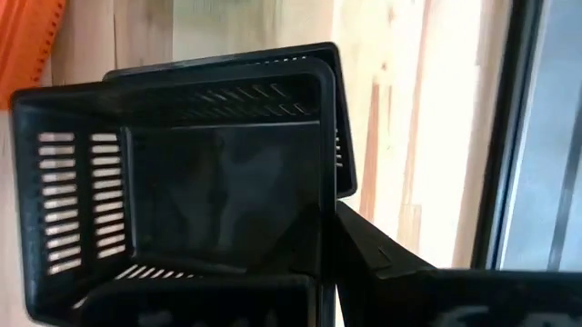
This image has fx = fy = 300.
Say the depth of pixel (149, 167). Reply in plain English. The camera is 7.3 inches from pixel (149, 167).
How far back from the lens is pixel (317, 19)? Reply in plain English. Around 9.8 inches.
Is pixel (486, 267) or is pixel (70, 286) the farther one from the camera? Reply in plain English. Pixel (486, 267) is the farther one.
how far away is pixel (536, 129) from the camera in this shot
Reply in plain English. Estimated at 12.2 inches.
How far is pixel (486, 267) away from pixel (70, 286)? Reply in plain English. Somewhere around 15.0 inches.
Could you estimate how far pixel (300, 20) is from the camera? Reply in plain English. About 9.7 inches.
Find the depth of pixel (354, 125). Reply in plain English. The camera is 10.7 inches from pixel (354, 125).
